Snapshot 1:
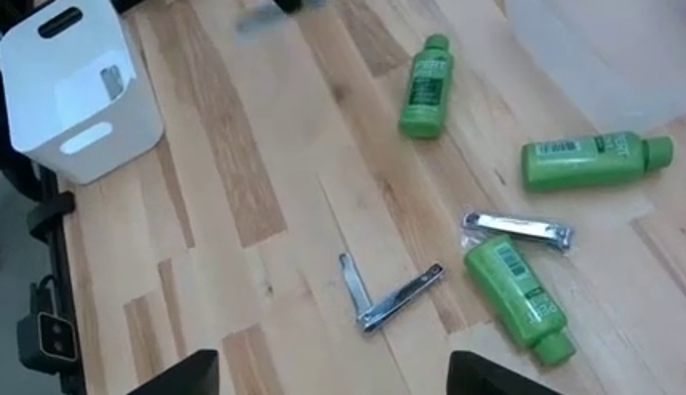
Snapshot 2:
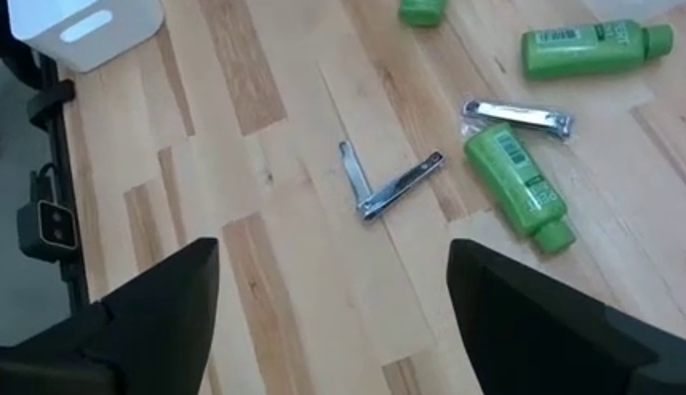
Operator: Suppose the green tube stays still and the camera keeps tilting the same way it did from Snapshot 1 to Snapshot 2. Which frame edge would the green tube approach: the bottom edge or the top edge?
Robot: The top edge.
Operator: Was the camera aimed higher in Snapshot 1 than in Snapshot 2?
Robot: Yes.
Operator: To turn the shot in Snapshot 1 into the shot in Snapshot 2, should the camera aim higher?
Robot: No.
